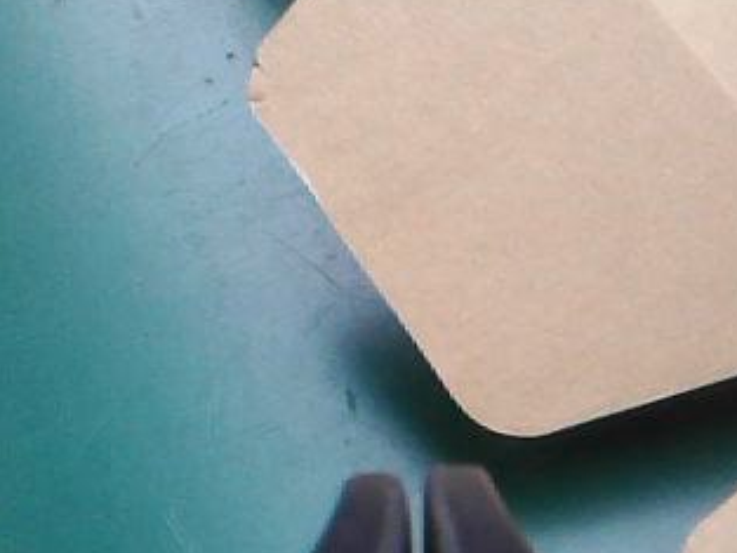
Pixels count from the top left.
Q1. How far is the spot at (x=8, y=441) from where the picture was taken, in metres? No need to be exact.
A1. Around 0.32 metres.

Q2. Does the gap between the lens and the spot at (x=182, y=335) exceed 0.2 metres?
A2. Yep.

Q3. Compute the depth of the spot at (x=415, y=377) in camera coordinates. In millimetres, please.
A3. Around 316 millimetres.

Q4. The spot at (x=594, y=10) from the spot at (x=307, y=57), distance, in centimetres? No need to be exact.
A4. Around 7 centimetres.

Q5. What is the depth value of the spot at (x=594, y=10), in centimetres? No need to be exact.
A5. Around 26 centimetres.

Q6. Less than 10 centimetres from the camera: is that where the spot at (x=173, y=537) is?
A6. Nope.

